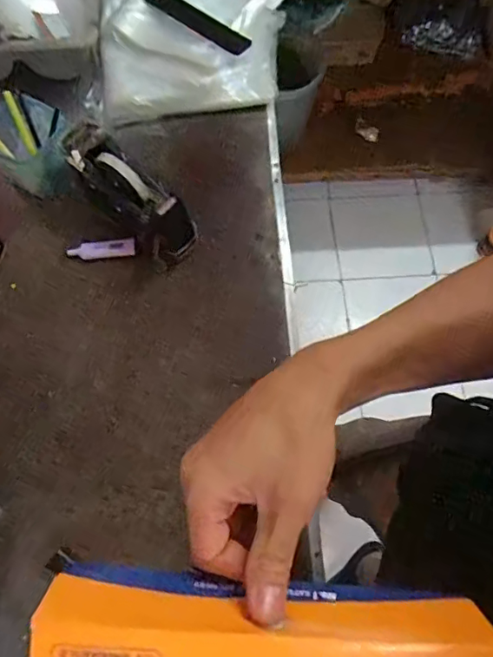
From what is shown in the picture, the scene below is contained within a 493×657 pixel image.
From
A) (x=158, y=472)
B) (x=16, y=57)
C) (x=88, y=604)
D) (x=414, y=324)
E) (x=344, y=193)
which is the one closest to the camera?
(x=88, y=604)

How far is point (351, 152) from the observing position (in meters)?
1.610

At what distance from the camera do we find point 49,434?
634 millimetres

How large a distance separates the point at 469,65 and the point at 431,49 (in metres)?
0.164

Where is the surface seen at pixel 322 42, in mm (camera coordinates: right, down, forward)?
(239, -895, 1564)

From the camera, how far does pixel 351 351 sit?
12.13 inches

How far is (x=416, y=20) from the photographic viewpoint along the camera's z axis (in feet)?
4.893

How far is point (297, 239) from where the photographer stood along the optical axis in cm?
176.5

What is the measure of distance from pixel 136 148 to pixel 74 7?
0.250 m

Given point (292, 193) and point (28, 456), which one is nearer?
point (28, 456)

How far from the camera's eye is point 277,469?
27.6cm

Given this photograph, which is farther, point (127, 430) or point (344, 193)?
point (344, 193)

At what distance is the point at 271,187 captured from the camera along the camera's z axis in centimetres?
76.3

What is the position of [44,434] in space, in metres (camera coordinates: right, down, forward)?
(-0.247, 0.129, 0.633)

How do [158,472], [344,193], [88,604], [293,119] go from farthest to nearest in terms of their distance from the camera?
[344,193] > [293,119] > [158,472] > [88,604]

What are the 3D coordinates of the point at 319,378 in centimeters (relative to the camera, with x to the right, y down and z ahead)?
(4.1, 2.8, 29.3)

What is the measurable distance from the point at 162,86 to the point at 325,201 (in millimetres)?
991

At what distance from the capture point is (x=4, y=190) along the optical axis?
0.748 meters

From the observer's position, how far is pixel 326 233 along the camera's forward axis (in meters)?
1.758

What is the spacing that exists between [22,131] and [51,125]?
50 millimetres

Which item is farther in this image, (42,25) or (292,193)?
(292,193)

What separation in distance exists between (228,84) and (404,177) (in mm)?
962

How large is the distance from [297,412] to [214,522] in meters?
0.074
